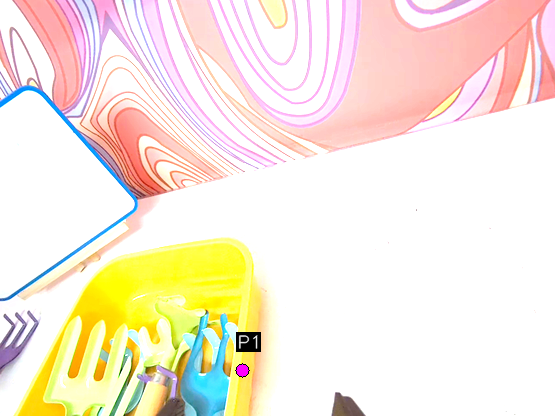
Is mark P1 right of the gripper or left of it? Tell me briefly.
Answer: The answer is left.
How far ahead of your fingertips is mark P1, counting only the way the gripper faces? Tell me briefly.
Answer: 119 mm forward.
